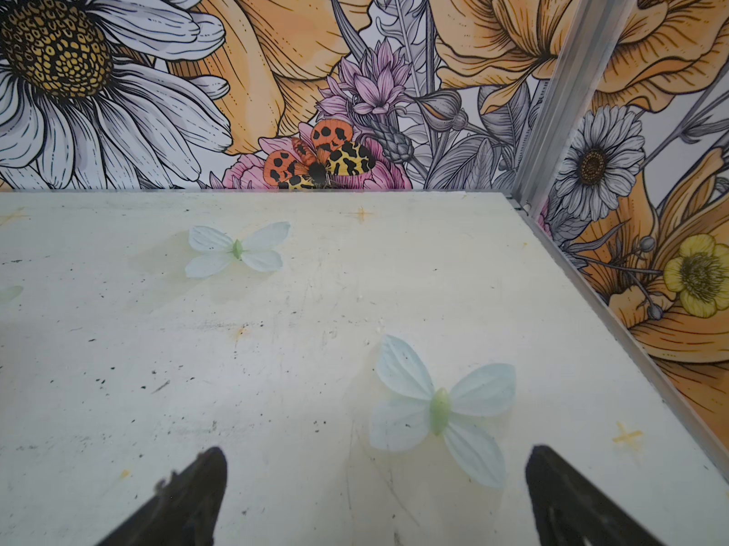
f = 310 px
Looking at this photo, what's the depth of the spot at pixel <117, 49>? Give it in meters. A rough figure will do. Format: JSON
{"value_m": 0.35}
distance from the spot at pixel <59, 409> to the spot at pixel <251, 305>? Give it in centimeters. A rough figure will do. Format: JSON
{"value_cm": 13}
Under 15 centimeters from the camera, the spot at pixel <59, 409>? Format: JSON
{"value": false}
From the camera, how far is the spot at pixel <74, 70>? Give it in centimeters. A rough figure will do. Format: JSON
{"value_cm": 36}
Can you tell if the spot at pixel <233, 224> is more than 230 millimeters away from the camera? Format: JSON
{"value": true}
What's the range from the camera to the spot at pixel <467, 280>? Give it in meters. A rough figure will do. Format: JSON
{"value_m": 0.29}
